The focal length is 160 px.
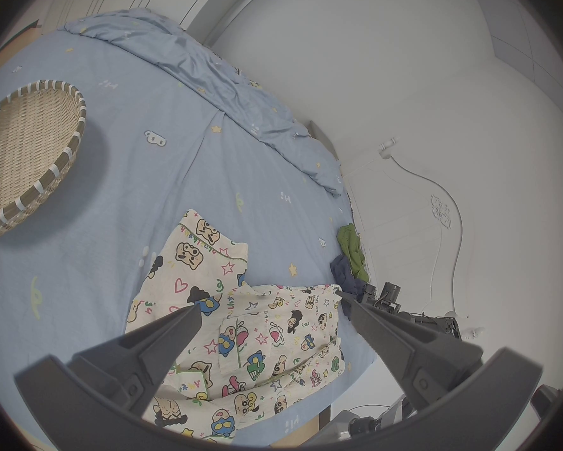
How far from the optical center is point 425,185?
2.788 feet

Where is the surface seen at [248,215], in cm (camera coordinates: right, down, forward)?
(-8.1, -2.6, 39.9)

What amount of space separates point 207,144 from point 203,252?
279 mm

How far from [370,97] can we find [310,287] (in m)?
1.795

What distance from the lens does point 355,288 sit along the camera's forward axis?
55.9 cm

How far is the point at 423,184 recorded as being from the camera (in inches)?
33.82

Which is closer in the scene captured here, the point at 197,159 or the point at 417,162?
the point at 197,159

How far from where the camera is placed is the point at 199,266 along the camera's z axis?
261 mm

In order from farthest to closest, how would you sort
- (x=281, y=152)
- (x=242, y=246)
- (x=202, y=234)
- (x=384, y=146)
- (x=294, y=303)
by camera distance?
(x=384, y=146) > (x=281, y=152) > (x=294, y=303) > (x=242, y=246) > (x=202, y=234)

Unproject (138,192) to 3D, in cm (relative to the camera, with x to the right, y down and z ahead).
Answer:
(-24.0, -5.6, 21.9)

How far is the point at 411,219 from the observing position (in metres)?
0.861

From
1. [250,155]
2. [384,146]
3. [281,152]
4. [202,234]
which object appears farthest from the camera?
[384,146]

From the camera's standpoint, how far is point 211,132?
400 millimetres

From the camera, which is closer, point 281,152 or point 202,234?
point 202,234

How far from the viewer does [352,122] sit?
1.502 metres

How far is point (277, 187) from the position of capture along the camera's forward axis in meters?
0.541

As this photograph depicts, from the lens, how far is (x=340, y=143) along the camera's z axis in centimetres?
165.5

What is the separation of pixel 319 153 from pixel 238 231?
68.6 centimetres

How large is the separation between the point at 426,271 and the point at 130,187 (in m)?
1.217

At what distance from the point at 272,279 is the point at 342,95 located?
172.3cm

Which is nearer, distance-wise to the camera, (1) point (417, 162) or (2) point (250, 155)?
(2) point (250, 155)

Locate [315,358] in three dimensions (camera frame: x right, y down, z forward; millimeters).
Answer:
(89, 338, 344)

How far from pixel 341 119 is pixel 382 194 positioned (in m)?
0.981
